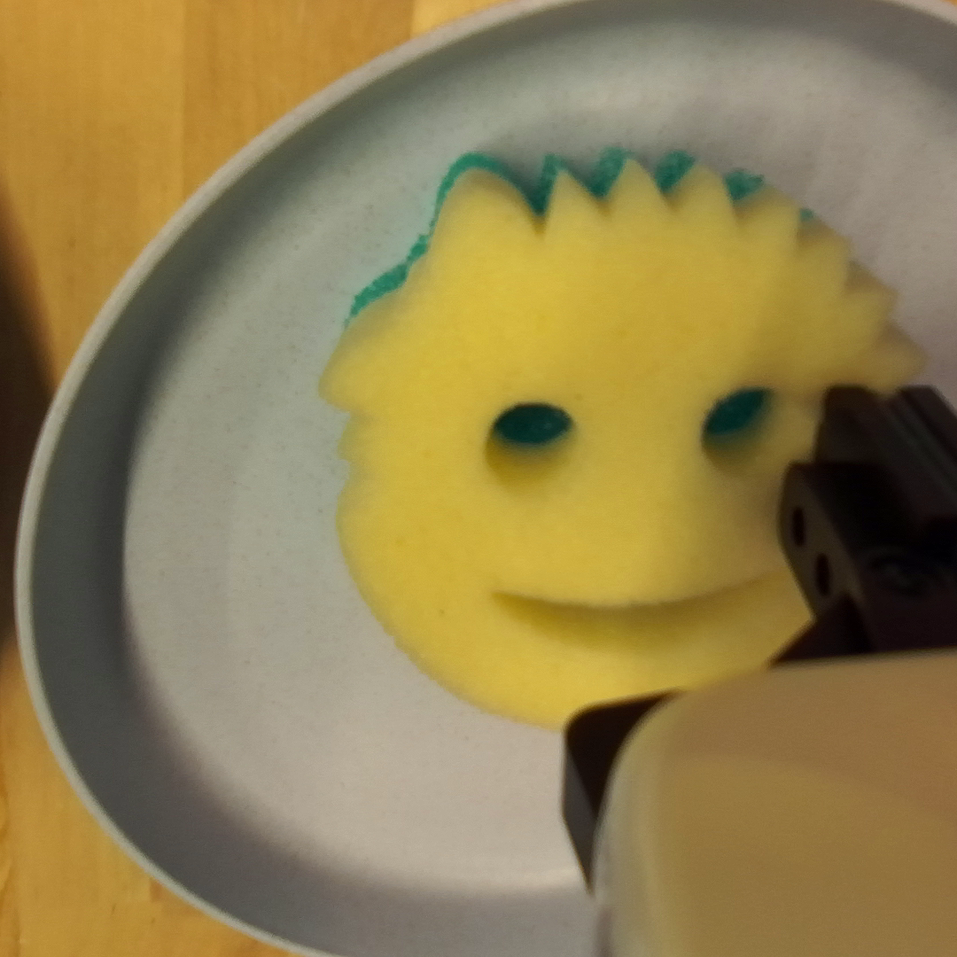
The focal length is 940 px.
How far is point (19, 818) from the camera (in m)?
0.23
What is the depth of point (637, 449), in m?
0.15
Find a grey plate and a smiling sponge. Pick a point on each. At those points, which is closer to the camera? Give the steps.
Grey plate: at (338, 805), depth ≈ 24.1 cm
Smiling sponge: at (603, 340), depth ≈ 14.4 cm
Comparison: 14.4 < 24.1
Answer: smiling sponge
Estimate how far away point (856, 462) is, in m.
0.14
